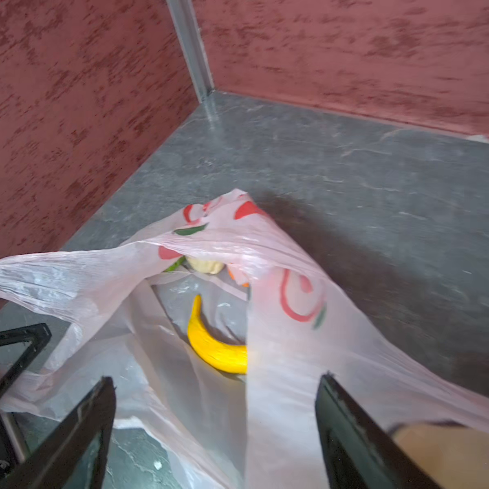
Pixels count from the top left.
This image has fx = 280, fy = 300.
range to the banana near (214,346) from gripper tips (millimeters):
256
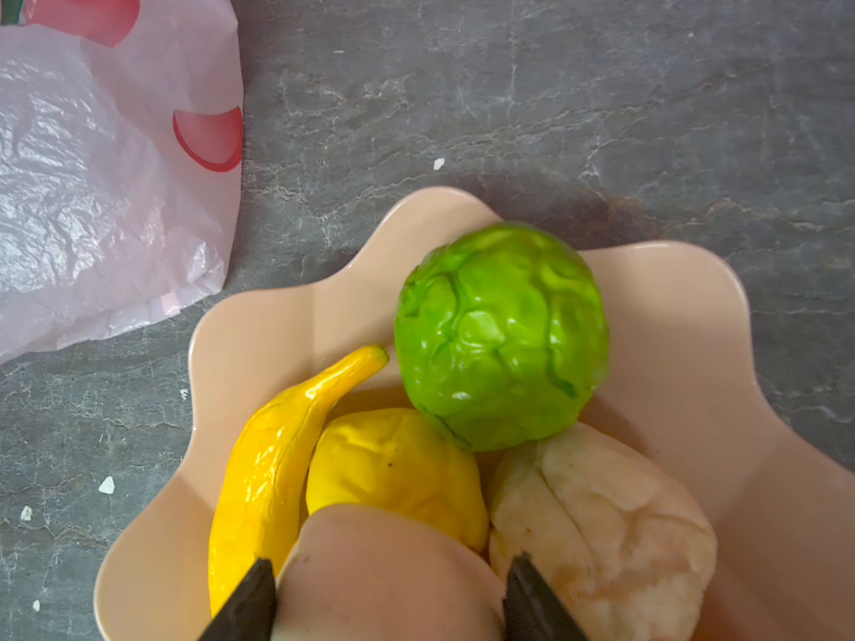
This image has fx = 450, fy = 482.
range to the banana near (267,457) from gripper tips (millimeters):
84
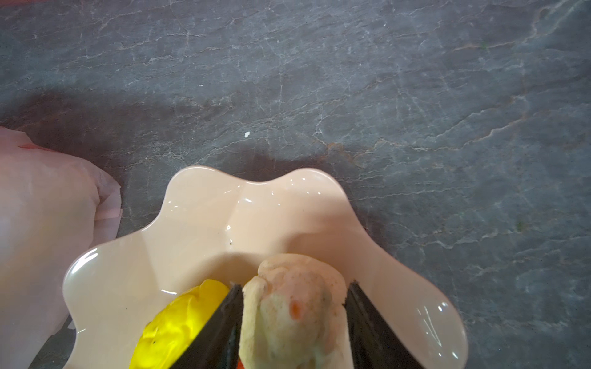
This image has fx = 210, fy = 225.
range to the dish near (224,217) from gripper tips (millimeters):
95
